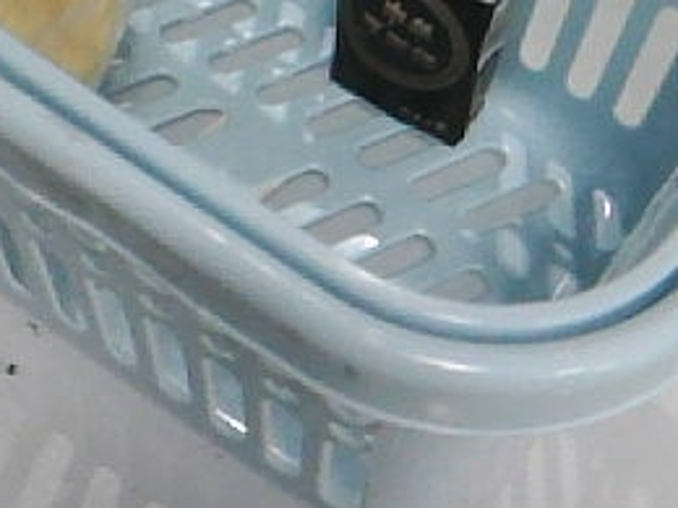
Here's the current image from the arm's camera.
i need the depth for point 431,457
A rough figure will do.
0.30 metres

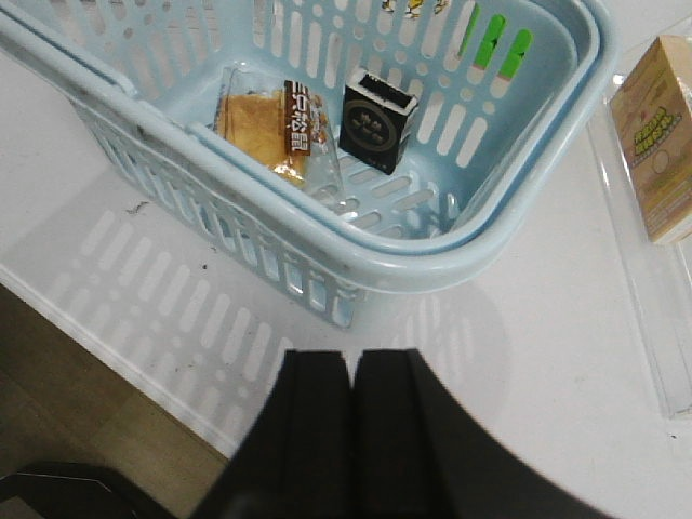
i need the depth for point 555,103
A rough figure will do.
0.26 metres

